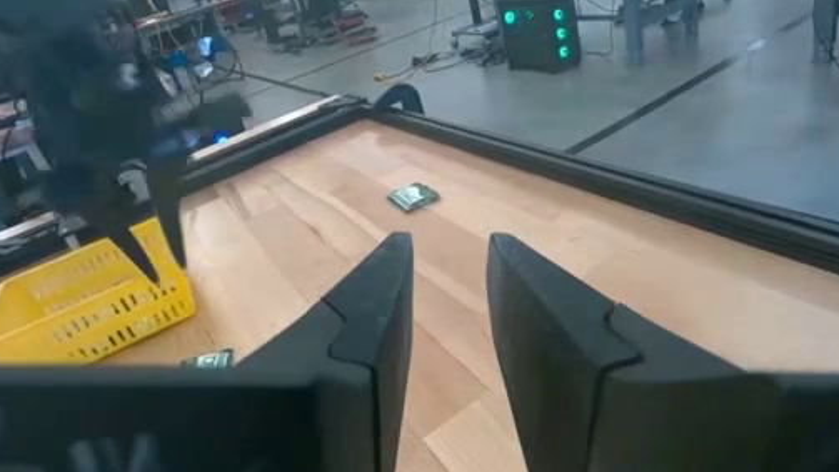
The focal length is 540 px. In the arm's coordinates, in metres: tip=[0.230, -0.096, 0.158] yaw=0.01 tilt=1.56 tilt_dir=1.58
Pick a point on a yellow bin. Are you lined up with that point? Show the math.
Yellow bin: pixel (79, 307)
Where the gripper would land if it went straight down: below the image
Gap right in the image ≈ -0.284 m
Gap up in the image ≈ 0.235 m
Image right, in the arm's axes = (cos(yaw), sin(yaw)) = (cos(0.01), sin(0.01)) = (1.000, 0.010)
Image up, in the arm's axes = (-sin(yaw), cos(yaw)) = (-0.010, 1.000)
Move = gap right * image right + gap up * image up = -0.284 * (1.000, 0.010) + 0.235 * (-0.010, 1.000) = (-0.286, 0.232) m
Goal = tip + move = (0.230, -0.096) + (-0.286, 0.232) = (-0.056, 0.136) m
Distance to move = sqrt((-0.286)^2 + 0.232^2) = 0.368 m
Lined up (within 0.02 m)? 0.368 >= 0.02, so no
